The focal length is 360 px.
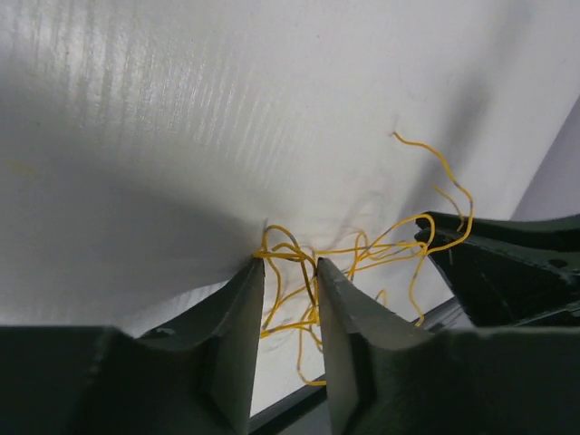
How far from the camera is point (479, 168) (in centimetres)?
35.5

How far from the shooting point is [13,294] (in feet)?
0.28

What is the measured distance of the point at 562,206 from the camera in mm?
680

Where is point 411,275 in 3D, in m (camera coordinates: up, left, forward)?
(-0.051, -0.118, 0.349)

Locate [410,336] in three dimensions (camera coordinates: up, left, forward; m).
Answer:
(-0.022, -0.023, 0.069)

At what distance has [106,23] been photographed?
73 millimetres

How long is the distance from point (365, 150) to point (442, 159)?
117 millimetres

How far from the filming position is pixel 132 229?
0.329ft

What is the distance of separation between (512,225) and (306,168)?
0.593ft

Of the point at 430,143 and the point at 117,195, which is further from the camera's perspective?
the point at 430,143

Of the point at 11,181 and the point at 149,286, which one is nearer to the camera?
the point at 11,181

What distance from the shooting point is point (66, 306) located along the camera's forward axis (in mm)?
95

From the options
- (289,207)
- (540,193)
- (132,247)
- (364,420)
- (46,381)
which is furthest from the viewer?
(540,193)

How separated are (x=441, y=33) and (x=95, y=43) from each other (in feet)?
0.55

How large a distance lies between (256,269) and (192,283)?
2.4 centimetres

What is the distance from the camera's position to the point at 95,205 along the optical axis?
0.09 metres

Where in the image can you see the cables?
[362,249]

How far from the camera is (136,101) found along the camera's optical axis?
85 millimetres
